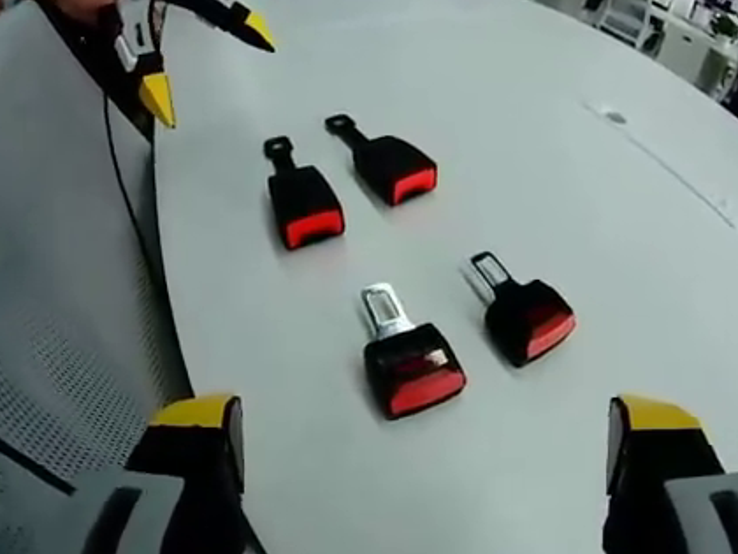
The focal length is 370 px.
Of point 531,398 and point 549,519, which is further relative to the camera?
point 531,398

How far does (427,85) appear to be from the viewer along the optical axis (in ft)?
1.52

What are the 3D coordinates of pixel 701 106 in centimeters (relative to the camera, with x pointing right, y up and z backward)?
(85.1, 42.9, -59.4)

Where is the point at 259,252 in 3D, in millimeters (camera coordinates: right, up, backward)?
(-87, 18, -284)

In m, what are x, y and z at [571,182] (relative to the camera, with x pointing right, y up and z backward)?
(0.220, 0.102, -0.353)

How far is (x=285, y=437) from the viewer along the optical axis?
0.659 feet

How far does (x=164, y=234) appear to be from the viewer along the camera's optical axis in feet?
0.96

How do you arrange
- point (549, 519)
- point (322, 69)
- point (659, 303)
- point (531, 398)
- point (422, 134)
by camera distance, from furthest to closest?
1. point (322, 69)
2. point (422, 134)
3. point (659, 303)
4. point (531, 398)
5. point (549, 519)

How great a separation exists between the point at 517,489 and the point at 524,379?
2.94 inches

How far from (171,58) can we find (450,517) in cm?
80.4

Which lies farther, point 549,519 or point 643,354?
point 643,354

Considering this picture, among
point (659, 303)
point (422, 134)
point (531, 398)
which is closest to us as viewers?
point (531, 398)

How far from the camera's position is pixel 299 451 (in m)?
0.20

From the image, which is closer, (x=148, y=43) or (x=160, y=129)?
(x=148, y=43)

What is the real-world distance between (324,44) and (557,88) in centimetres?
41.2

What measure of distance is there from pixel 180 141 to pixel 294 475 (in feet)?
1.23

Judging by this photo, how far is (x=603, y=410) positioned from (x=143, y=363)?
315 millimetres

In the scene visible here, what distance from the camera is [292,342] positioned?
0.24 meters

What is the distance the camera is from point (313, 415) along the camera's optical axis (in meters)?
0.21

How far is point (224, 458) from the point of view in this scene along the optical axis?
81 millimetres

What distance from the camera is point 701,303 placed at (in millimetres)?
256

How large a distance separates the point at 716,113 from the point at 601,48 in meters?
0.38

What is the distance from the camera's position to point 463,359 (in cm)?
23.3
